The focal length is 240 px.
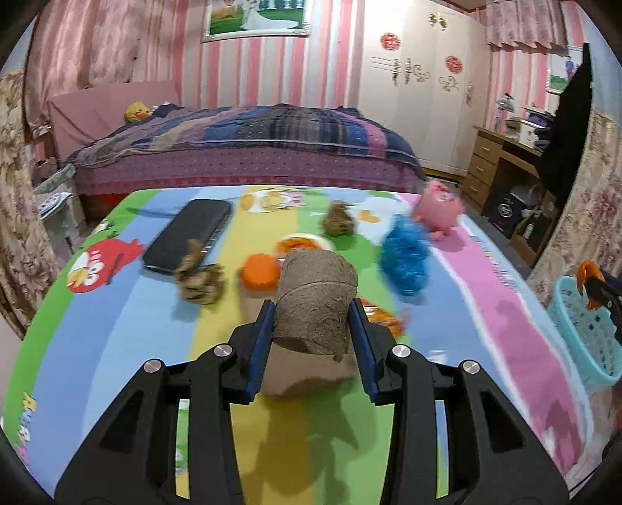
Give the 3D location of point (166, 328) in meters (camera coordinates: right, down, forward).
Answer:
(-0.134, 0.075, 0.186)

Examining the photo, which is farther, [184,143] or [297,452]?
[184,143]

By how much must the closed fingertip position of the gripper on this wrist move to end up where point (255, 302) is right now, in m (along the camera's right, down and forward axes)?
(-0.053, 0.018, 0.091)

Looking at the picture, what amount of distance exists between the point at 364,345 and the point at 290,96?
10.011 ft

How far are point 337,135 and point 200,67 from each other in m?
2.584

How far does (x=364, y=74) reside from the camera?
1.841 metres

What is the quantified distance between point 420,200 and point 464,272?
0.413 ft

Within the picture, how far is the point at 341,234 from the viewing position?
322 millimetres

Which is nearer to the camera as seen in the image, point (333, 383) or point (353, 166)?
point (333, 383)

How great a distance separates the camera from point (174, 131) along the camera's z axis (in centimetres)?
102.8

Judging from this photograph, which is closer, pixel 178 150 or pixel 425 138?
pixel 178 150

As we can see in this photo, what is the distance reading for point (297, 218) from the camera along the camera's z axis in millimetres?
352

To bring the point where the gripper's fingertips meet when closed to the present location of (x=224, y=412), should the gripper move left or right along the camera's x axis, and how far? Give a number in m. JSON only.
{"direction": "left", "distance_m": 0.023}

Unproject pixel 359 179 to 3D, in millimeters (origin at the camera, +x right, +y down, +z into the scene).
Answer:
(225, -310, 1059)

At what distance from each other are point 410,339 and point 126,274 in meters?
0.324

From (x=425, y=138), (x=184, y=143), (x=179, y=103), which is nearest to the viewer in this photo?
(x=184, y=143)

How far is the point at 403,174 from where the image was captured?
1.030m

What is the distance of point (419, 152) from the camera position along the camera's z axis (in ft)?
7.508

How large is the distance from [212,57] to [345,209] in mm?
3172

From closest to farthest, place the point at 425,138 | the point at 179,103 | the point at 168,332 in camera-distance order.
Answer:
the point at 168,332, the point at 425,138, the point at 179,103

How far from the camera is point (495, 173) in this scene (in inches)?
58.54

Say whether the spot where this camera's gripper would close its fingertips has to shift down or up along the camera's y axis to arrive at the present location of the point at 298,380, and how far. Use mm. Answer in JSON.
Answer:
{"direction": "down", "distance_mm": 65}

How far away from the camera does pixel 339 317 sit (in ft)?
0.355

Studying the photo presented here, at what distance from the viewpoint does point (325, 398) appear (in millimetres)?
153

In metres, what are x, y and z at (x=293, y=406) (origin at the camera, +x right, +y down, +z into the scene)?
(-0.012, 0.115, 0.146)

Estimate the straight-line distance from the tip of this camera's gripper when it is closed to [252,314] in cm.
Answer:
9.9

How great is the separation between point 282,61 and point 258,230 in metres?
2.904
